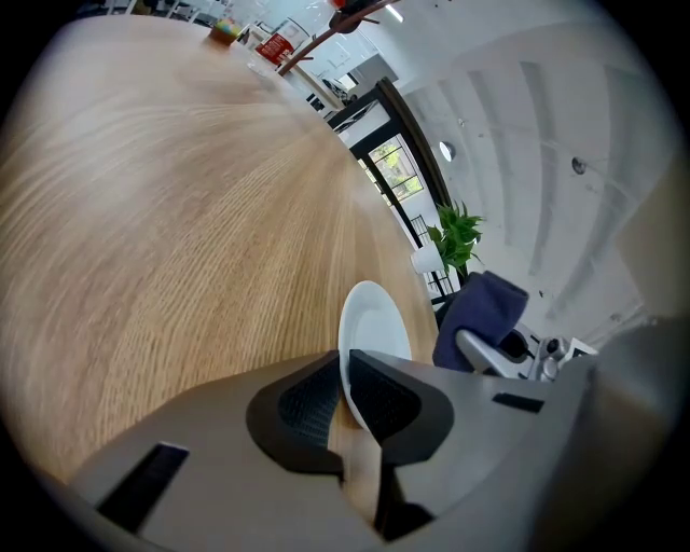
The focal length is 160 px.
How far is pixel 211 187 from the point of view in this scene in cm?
7.4

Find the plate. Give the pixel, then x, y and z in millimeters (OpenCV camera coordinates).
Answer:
(377, 325), at (37, 56, 168)

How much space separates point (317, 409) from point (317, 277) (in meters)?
0.087

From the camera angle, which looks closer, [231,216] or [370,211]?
[231,216]

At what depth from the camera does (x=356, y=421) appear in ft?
0.344

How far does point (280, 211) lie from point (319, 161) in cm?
15.5

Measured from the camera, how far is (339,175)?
257 mm

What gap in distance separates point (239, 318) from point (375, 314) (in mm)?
133

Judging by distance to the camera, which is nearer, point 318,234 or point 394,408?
point 394,408

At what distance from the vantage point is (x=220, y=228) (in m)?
0.074

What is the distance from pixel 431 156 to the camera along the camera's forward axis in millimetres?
518

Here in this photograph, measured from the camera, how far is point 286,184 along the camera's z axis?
13.2 centimetres

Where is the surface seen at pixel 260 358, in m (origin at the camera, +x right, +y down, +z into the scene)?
(-0.040, 0.042, 0.069)

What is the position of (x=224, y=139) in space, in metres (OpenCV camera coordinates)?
(-0.091, -0.103, 0.087)

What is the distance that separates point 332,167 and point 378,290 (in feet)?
0.713

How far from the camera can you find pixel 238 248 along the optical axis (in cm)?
8.0

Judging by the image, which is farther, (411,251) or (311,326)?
(411,251)

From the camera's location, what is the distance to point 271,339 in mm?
77
